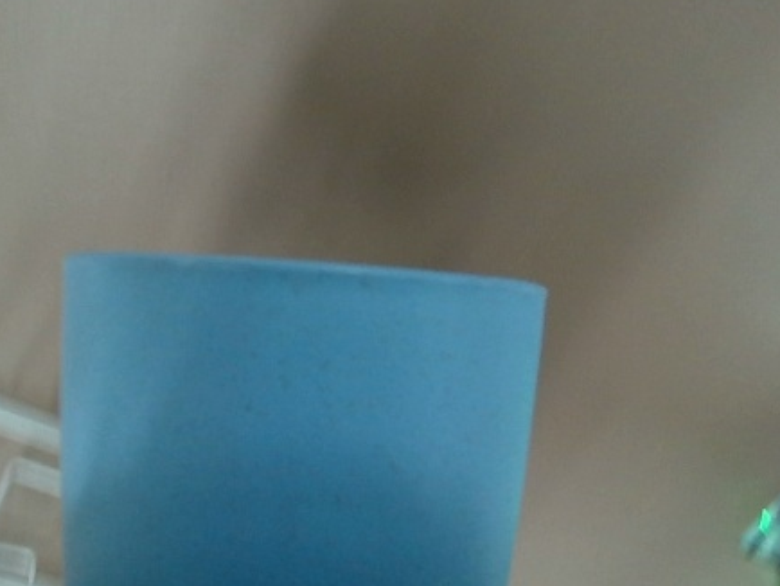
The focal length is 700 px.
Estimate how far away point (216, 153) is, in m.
0.347
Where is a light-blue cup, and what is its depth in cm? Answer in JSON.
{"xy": [295, 435], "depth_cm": 8.6}
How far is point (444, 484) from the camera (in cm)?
9.4
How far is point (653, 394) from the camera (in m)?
0.459
